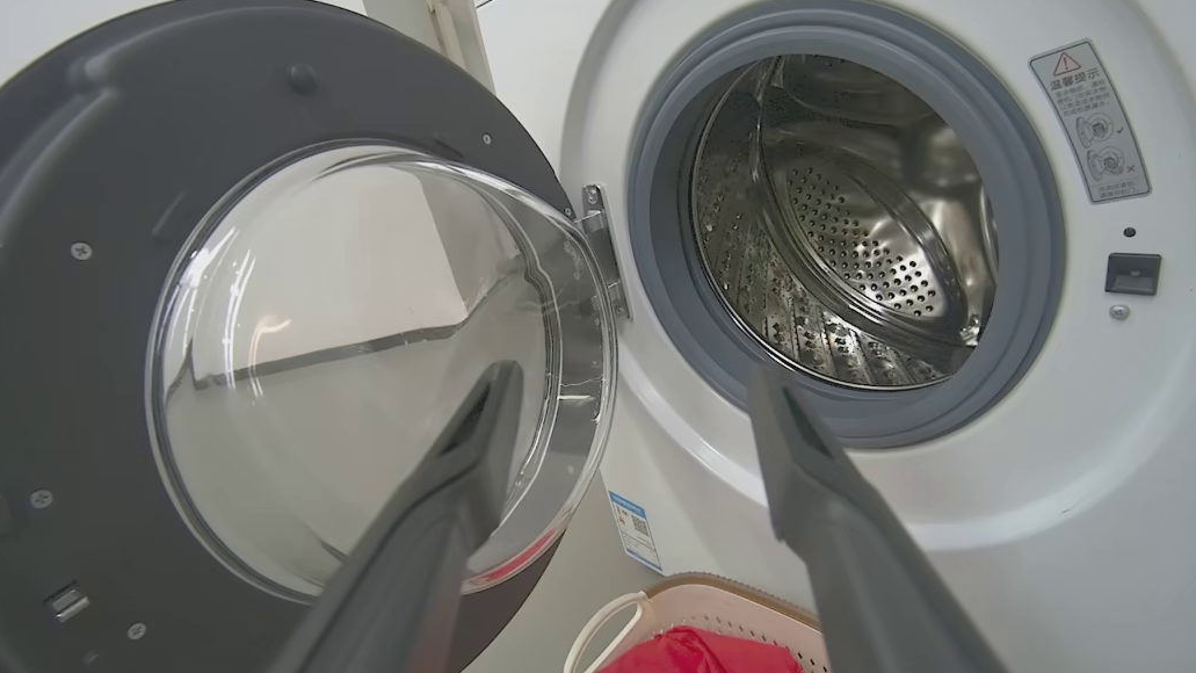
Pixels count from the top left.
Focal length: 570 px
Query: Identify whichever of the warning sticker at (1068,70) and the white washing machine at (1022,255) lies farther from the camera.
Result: white washing machine
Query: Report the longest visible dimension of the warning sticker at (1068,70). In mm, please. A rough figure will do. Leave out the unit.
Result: 80
